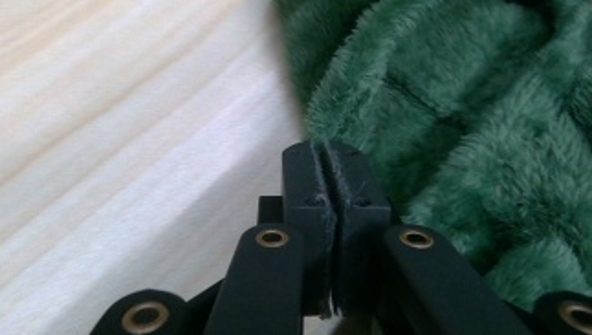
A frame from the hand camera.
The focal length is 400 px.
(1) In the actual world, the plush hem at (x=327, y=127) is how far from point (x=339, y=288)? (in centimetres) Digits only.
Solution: 4.5
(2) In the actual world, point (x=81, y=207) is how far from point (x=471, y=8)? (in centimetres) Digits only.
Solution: 14.2
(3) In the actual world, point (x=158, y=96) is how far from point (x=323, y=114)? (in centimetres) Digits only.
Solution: 5.8
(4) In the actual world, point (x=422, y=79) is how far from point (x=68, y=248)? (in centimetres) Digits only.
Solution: 11.4
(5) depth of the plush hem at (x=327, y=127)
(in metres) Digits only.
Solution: 0.108
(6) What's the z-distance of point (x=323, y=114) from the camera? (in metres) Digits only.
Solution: 0.109
